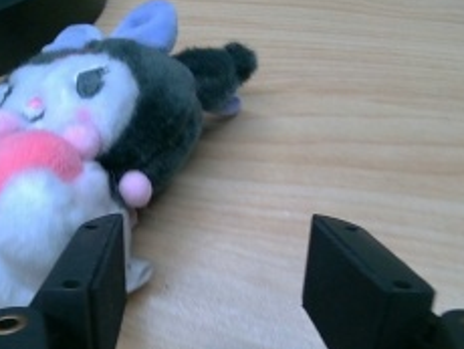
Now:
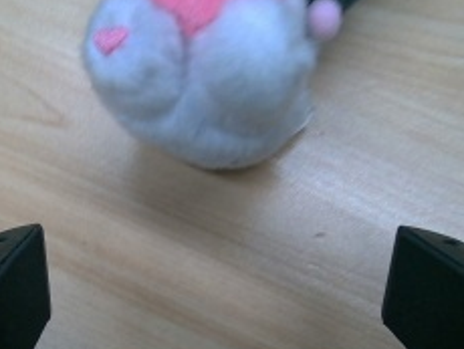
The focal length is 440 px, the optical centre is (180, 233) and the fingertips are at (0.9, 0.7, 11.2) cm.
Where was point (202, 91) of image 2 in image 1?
out of view
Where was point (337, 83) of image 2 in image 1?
[180, 241]
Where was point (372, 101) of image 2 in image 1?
[212, 254]
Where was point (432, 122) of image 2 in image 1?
[268, 266]
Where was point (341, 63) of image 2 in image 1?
[182, 224]
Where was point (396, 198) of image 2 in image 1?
[241, 341]
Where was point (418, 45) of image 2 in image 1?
[249, 203]
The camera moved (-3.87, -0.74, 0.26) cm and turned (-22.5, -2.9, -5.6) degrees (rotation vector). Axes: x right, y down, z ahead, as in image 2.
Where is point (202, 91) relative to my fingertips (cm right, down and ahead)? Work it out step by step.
Same point in image 1: out of view, so can't triangulate
Estimated depth ≈ 9.1 cm
Right of the camera = (x - centre x) * depth / focal length = (202 - 180) * 9.1 / 440 = 0.5 cm
Down from the camera = (y - centre y) * depth / focal length = (91 - 233) * 9.1 / 440 = -2.9 cm
From the fingertips = (right, down, depth) - fingertips = (0.5, -2.9, 9.1) - (0.9, 0.7, 11.2) = (-0.4, -3.6, -2.1) cm
Would the fingertips close on that exact spot? no
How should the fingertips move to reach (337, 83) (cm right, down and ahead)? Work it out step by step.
Same point in image 1: (180, 241)
Lens distortion: small
With the camera's turn undone = (180, 241) rotated by (22.5, 2.9, 5.6) degrees = (212, 61)
Shift in x = 212 - 337 = -125 px
Pixels from centre = 212 - 180 = 32 px
Depth = (focal length * move right - pixels from centre * move ahead) / shift = (440 * (-3.87) - 32 * 0.26) / (-125) = (-1702.8 - 8.32) / (-125) = -1711.12 / (-125) = 13.7 cm
Right of the camera = (x - centre x) * depth / focal length = (337 - 180) * 13.7 / 440 = 4.9 cm
Down from the camera = (y - centre y) * depth / focal length = (83 - 233) * 13.7 / 440 = -4.7 cm
From the fingertips = (right, down, depth) - fingertips = (4.9, -4.7, 13.7) - (0.9, 0.7, 11.2) = (4.0, -5.4, 2.5) cm
Would the fingertips close on that exact spot? no
